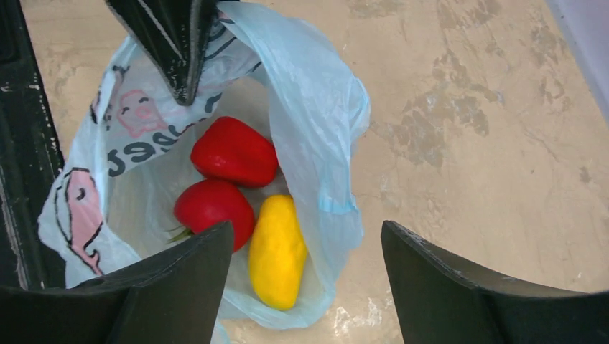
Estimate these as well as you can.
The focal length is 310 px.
**Which side edge of the image is the bag near (128, 180) not close to, left or right? Format: JSON**
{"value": "right"}

**Which edge of the photo, right or left, is the bag near (128, 180) farther from? Format: JSON**
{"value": "right"}

